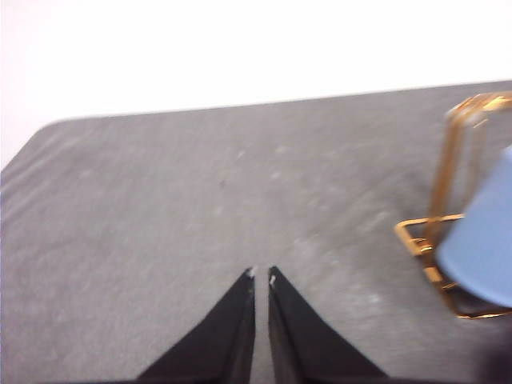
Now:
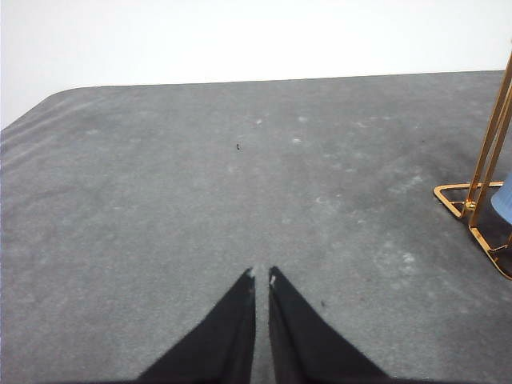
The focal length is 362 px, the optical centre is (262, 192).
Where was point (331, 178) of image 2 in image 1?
[308, 217]
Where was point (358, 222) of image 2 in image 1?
[332, 263]
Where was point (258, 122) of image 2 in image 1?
[240, 154]
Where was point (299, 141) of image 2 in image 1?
[278, 175]
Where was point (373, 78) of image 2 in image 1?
[345, 99]
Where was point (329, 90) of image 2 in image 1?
[305, 115]
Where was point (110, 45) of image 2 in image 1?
[94, 78]
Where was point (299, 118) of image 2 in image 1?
[278, 149]
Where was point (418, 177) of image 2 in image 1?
[384, 212]
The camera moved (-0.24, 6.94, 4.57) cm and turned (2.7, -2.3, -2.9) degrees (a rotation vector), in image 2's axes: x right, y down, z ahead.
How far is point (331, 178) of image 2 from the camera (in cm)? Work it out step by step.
Match in image 1: (308, 217)
Lens distortion: small
Corrected for the turn = (308, 217) rotated by (-2.7, 2.3, 2.9) degrees = (321, 237)
Shift in y = 237 - 178 = 59 px
Pixels from centre = 237 - 192 = 45 px
Depth = (focal length * move down - pixels from centre * move ahead) / shift = (362 * 6.94 - 45 * 4.57) / 59 = (2512.28 - 205.65) / 59 = 2306.63 / 59 = 39.1 cm
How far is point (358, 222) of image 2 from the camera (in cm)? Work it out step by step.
Match in image 1: (332, 263)
Lens distortion: small
Corrected for the turn = (332, 263) rotated by (-2.7, 2.3, 2.9) degrees = (344, 285)
Shift in y = 285 - 222 = 63 px
Pixels from centre = 285 - 192 = 93 px
Depth = (focal length * move down - pixels from centre * move ahead) / shift = (362 * 6.94 - 93 * 4.57) / 63 = (2512.28 - 425.01) / 63 = 2087.27 / 63 = 33.1 cm
